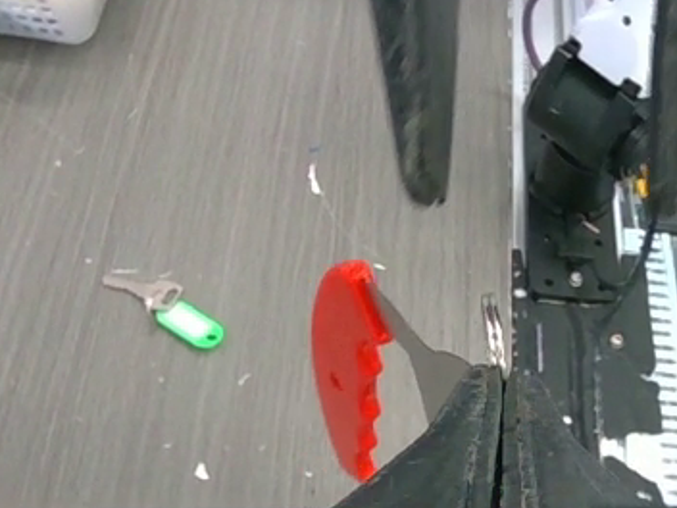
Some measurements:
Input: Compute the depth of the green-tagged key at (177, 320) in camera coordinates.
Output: 22.6 inches
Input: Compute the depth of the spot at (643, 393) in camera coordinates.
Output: 21.7 inches
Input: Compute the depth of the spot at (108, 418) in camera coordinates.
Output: 21.3 inches
